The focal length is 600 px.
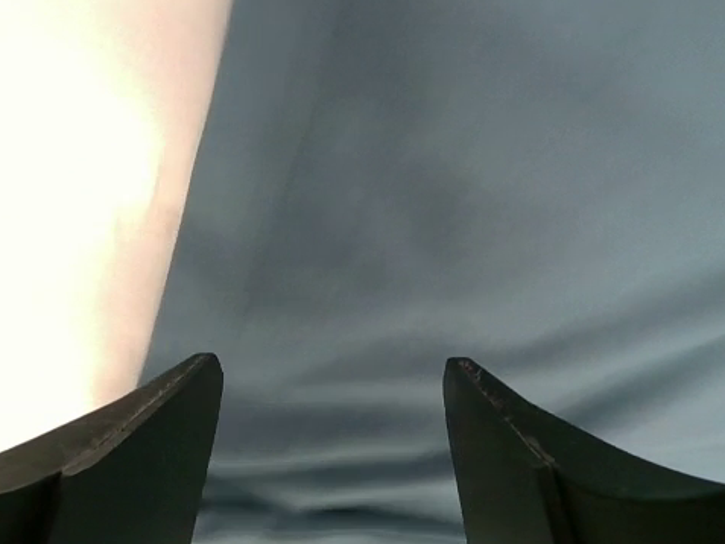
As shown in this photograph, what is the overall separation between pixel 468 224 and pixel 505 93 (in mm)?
36

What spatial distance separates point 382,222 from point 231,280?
4.5cm

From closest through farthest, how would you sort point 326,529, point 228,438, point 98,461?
point 98,461 < point 228,438 < point 326,529

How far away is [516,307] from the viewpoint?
18.3cm

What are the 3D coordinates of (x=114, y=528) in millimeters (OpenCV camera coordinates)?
(-37, 38, 85)

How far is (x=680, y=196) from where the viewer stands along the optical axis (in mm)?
171

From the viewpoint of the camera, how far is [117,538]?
0.087 m

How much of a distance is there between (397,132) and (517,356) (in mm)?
85

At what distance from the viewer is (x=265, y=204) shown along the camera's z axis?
0.157 metres

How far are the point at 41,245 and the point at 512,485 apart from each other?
0.133m

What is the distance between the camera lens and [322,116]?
0.148 metres

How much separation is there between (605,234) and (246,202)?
0.103 m

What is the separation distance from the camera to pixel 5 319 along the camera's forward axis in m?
0.165

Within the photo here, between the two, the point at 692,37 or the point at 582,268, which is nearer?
the point at 692,37

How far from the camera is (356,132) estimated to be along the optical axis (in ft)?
0.496

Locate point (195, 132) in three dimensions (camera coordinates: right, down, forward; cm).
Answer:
(-4.1, -3.4, 14.7)

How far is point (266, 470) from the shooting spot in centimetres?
20.5

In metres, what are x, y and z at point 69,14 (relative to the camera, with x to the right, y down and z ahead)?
(-0.065, -0.057, 0.131)

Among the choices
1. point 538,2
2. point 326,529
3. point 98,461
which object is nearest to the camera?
point 98,461

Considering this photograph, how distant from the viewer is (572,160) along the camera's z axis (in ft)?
0.531

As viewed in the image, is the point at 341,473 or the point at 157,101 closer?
the point at 157,101

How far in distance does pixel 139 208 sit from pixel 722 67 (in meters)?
0.154

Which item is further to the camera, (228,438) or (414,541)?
(414,541)
